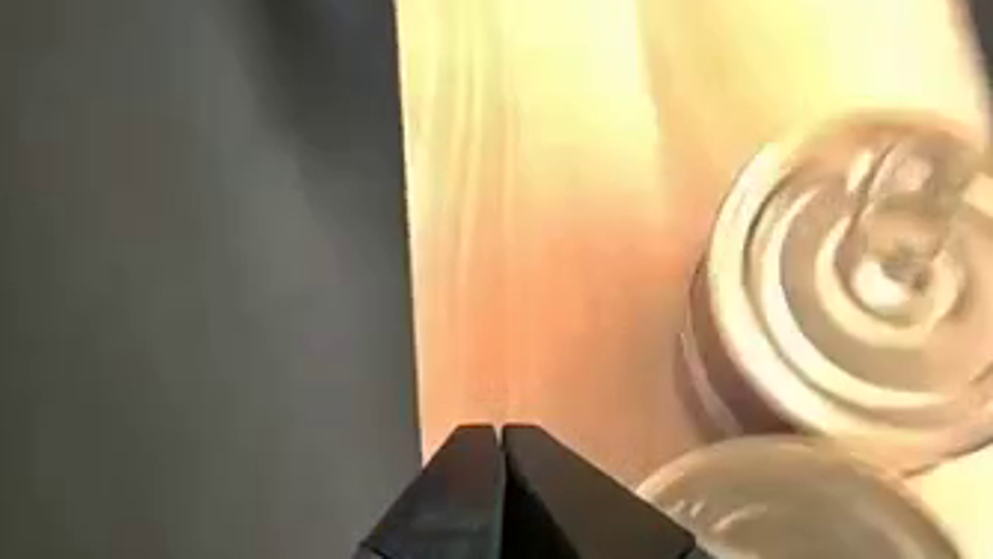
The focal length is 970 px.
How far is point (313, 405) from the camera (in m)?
0.355
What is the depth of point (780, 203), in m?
0.232
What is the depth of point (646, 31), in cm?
34.3
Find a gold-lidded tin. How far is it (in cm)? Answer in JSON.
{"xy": [896, 325], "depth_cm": 21.9}
